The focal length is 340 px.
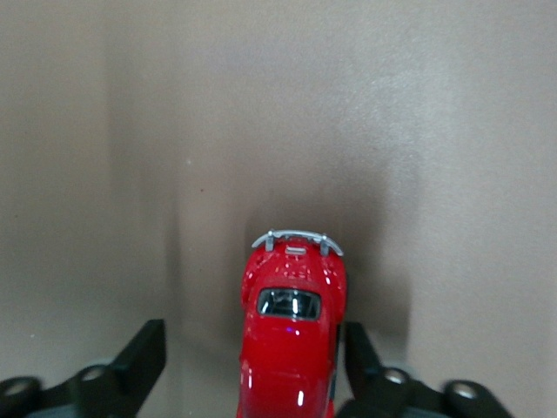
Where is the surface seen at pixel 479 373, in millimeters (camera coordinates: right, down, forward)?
(92, 75, 155)

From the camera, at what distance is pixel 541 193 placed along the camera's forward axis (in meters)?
0.141

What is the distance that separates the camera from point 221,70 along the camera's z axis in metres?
0.154

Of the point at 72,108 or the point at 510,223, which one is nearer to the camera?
the point at 510,223

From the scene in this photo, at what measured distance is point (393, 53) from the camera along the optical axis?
14.3 cm

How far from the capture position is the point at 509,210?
14.4 centimetres

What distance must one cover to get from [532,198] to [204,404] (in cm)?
18.6

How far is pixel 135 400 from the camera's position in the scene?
0.119 m

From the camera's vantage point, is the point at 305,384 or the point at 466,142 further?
the point at 466,142

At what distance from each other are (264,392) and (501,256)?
4.55 inches

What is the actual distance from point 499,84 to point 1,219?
252 millimetres

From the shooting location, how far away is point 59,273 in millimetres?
179

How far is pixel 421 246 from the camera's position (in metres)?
0.151

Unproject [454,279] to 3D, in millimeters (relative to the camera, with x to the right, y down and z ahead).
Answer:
(78, 31, 151)

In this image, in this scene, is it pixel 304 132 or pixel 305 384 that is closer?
pixel 305 384

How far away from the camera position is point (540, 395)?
0.152 m

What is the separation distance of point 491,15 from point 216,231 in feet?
0.492

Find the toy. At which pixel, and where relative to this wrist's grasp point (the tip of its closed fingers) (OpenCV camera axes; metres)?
(291,348), offset (0.015, -0.011, -0.046)
